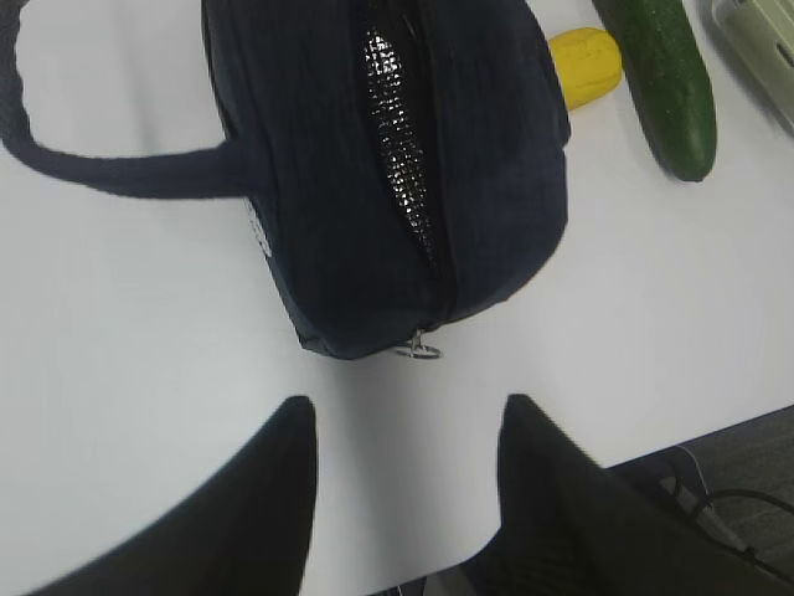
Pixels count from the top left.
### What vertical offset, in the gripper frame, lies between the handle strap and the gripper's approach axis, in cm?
up: 3.0 cm

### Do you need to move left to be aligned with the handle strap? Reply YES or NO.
YES

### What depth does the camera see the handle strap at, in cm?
21.6 cm

